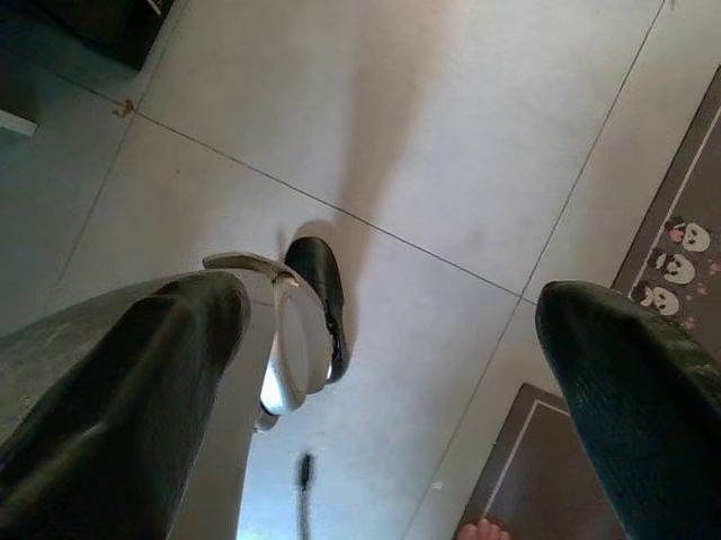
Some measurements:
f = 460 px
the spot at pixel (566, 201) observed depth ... 60.6 cm.
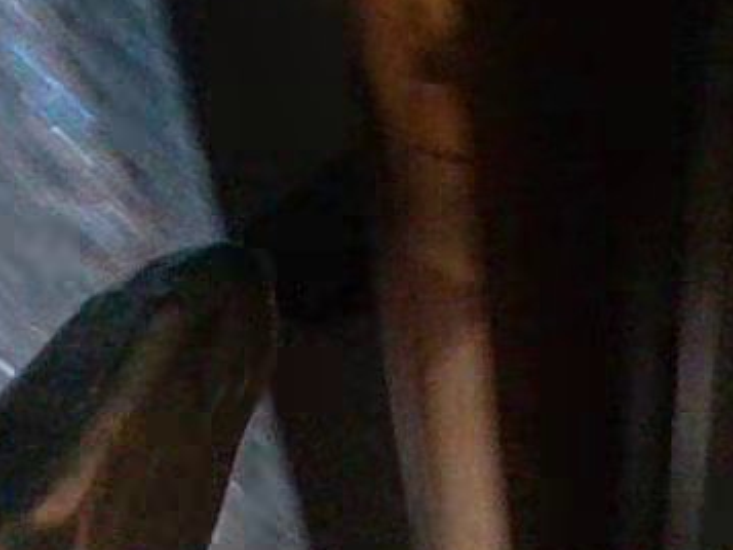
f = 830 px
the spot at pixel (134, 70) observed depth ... 10.1 cm.
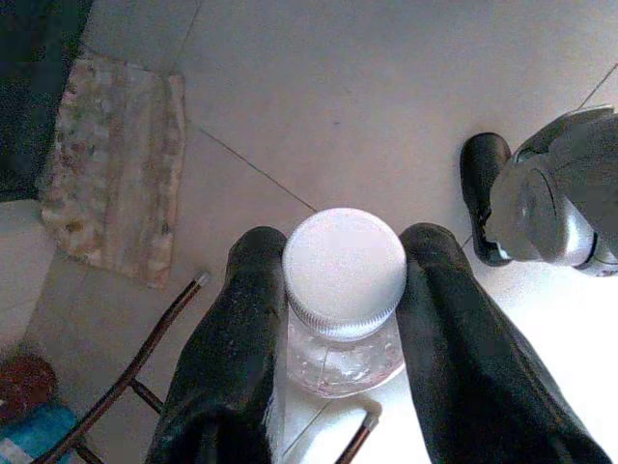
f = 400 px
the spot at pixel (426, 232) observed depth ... 9.3 cm.
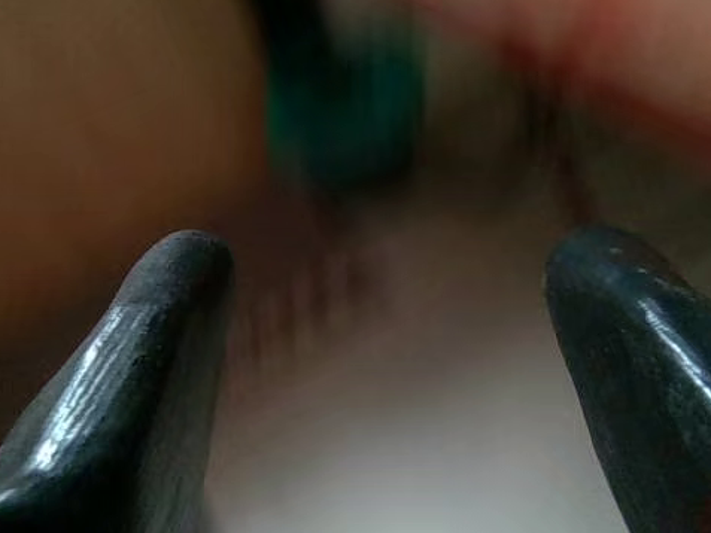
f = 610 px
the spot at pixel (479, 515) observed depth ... 83.4 cm.
